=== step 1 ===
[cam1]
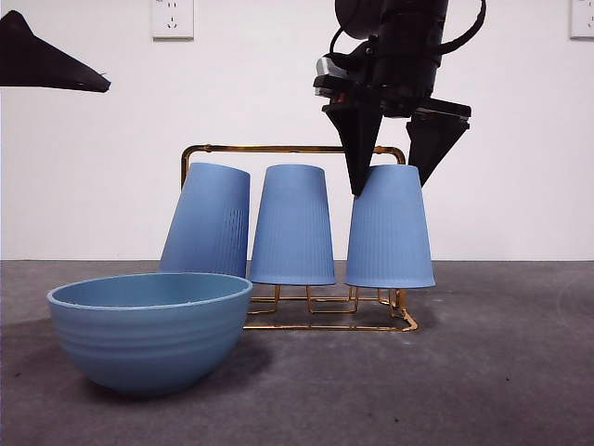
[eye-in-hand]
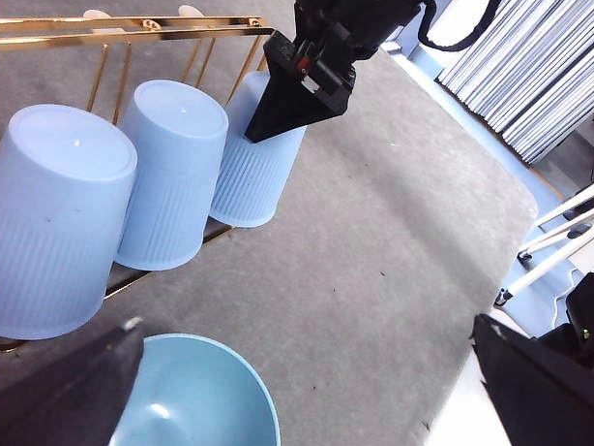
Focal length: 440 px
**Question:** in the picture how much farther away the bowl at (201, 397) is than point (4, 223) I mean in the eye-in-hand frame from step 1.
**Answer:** 3 inches

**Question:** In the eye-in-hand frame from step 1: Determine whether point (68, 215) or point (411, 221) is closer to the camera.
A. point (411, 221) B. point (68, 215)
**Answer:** B

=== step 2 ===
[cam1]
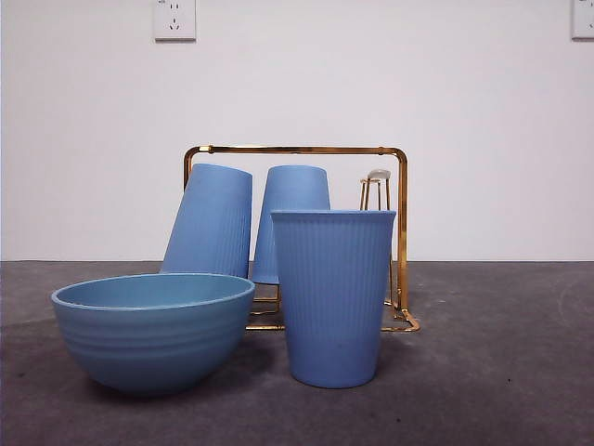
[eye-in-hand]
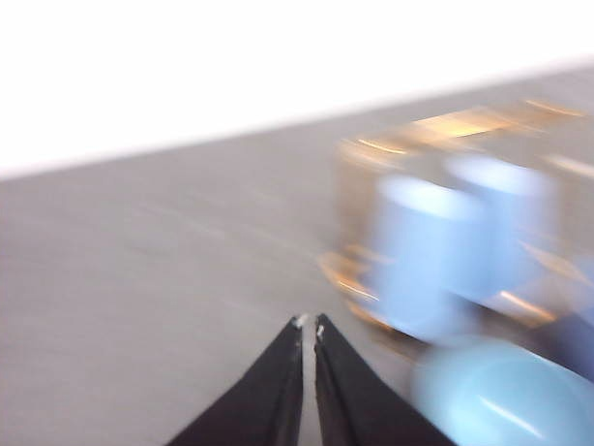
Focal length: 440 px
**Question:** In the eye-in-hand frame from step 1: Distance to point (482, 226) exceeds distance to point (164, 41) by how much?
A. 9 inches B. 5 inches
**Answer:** B

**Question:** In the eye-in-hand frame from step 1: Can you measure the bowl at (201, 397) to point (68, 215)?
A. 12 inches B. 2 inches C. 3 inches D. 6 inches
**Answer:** D

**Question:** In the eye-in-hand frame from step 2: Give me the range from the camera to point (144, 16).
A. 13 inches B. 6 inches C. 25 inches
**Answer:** C

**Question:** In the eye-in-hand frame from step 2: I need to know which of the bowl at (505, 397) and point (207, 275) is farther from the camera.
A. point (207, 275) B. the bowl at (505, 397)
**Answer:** A

